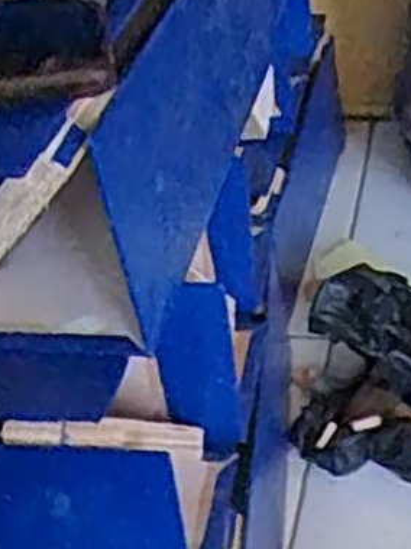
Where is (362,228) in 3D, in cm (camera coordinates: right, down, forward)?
(14.7, -4.3, 94.6)

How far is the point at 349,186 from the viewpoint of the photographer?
3.293 ft

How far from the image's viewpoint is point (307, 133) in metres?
1.06

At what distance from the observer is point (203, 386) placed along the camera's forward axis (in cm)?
58.7

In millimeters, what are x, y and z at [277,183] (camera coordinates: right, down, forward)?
(60, -75, 843)

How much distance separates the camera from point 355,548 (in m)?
0.66

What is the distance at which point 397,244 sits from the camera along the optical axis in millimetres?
927

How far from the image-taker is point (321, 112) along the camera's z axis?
112.2cm

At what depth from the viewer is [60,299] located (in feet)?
1.71

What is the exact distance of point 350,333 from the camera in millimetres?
767

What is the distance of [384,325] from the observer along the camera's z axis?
0.76 metres
